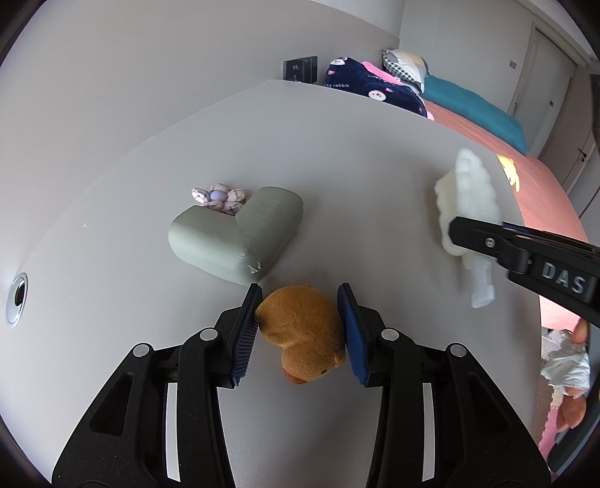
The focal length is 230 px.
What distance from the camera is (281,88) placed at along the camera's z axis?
1.220 ft

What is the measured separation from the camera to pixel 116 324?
0.104 metres

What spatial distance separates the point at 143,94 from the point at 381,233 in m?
0.324

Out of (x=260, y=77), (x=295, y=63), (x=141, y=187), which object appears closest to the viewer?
(x=141, y=187)

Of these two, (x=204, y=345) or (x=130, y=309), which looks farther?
(x=130, y=309)

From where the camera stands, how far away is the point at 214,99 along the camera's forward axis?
319 millimetres

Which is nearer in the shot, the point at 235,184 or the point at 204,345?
the point at 204,345

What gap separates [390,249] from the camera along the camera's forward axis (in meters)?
0.153

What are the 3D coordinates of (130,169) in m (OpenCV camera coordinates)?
(-0.194, -0.080, 0.201)

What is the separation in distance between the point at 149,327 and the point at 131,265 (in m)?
0.051

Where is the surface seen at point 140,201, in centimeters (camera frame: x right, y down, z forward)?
(-14.5, -3.5, 17.0)

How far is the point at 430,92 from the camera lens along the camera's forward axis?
131.2cm

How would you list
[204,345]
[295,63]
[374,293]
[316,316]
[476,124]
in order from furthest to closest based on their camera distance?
[476,124] → [295,63] → [374,293] → [316,316] → [204,345]

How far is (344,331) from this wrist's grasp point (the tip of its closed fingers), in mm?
40

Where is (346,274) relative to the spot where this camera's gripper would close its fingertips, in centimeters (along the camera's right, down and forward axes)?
(2.8, -1.3, 0.9)

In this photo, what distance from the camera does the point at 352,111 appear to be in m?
0.308

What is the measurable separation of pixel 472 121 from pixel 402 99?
1480 mm

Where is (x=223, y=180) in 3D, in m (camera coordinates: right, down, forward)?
(-0.068, -0.051, 0.188)

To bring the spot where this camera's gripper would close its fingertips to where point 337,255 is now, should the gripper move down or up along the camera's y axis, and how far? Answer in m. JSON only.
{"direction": "up", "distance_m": 0.025}

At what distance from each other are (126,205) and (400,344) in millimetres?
229

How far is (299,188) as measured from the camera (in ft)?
0.608

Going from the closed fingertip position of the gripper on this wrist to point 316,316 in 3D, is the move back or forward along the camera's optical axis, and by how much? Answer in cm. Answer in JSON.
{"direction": "back", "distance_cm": 3.7}

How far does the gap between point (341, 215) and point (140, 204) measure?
0.173m

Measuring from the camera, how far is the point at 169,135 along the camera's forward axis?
0.808ft

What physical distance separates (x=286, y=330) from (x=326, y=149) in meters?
0.193

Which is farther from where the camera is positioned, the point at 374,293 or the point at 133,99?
the point at 133,99

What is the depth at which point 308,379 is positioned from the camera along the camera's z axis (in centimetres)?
8.7
